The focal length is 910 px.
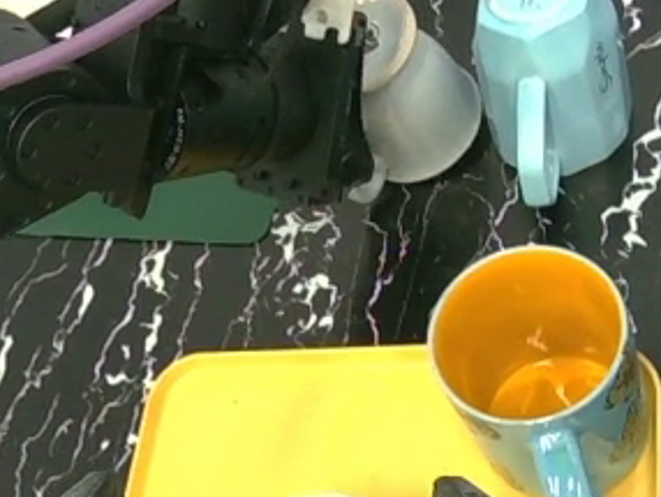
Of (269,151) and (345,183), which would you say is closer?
(269,151)

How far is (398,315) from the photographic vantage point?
553 millimetres

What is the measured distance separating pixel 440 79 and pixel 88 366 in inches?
11.80

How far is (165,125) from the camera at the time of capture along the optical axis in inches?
14.95

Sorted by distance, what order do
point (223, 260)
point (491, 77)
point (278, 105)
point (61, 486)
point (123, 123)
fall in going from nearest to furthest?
point (123, 123) → point (278, 105) → point (491, 77) → point (61, 486) → point (223, 260)

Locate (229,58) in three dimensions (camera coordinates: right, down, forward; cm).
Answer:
(-4.3, -8.0, 40.1)

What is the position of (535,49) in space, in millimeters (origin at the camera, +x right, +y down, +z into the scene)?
(105, -101, 493)

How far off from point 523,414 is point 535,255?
116mm

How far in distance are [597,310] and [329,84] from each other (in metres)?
0.169

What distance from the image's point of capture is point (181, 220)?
25.90 inches

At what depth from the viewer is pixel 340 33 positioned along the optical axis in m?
0.458

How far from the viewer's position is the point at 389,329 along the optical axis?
21.69 inches

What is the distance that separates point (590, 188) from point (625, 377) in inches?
7.90

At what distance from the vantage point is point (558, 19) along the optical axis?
48.6 cm

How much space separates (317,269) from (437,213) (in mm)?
84

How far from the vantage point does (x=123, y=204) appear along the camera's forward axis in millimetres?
377

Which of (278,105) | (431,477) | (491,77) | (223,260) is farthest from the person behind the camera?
(223,260)

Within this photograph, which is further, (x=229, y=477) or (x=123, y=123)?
(x=229, y=477)

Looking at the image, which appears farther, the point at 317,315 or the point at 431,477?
the point at 317,315

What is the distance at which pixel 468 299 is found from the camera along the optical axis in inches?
16.55

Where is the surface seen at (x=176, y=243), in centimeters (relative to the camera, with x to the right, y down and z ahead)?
(-11.0, -0.3, 65.1)

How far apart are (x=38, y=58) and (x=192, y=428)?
295 millimetres

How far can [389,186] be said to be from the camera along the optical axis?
609mm
